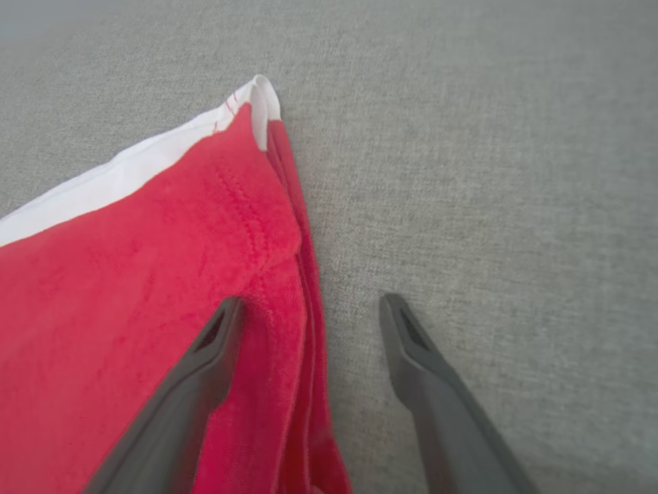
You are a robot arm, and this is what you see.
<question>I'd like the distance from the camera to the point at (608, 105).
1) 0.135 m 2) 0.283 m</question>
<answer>1)</answer>
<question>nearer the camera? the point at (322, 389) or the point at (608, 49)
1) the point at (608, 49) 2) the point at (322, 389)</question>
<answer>2)</answer>
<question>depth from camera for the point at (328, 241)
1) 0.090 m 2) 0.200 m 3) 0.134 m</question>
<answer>3)</answer>
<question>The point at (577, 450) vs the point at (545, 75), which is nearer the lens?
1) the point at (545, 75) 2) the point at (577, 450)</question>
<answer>2)</answer>
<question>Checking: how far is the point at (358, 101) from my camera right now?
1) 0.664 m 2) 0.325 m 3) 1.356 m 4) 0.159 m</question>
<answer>4)</answer>
